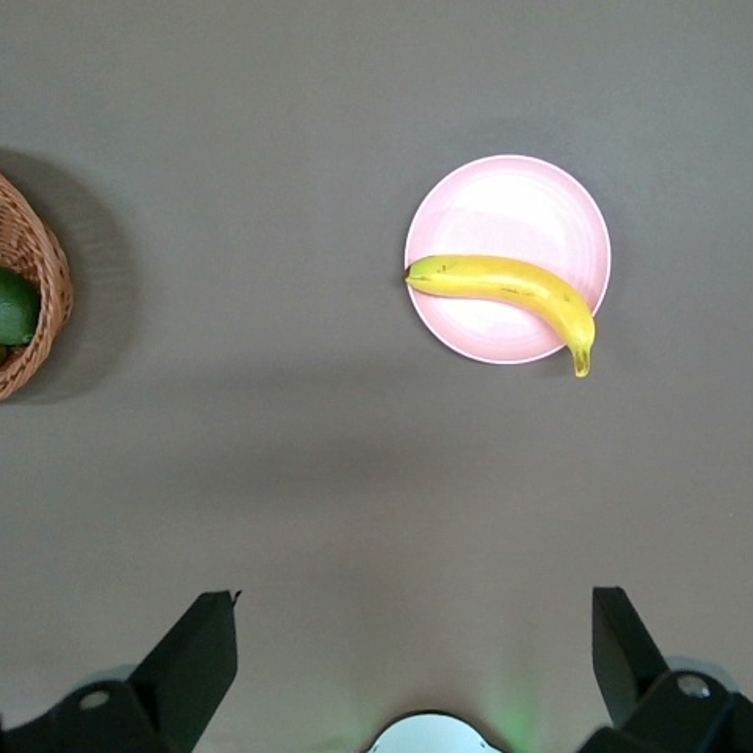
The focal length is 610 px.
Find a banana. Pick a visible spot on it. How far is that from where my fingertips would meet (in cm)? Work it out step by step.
Where the fingertips would meet: at (413, 600), depth ≈ 16.4 cm
Banana: at (515, 284), depth ≈ 56.9 cm
Ahead = object depth - fingertip depth = 56.9 - 16.4 = 40.5 cm
Right of the fingertips ≈ 6.8 cm
Down from the fingertips ≈ -14.8 cm
Distance = sqrt(ahead^2 + right^2 + down^2) = sqrt(40.5^2 + 6.8^2 + (-14.8)^2) = 43.7 cm
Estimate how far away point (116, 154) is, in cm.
58.4
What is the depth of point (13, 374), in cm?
55.8
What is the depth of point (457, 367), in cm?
62.7
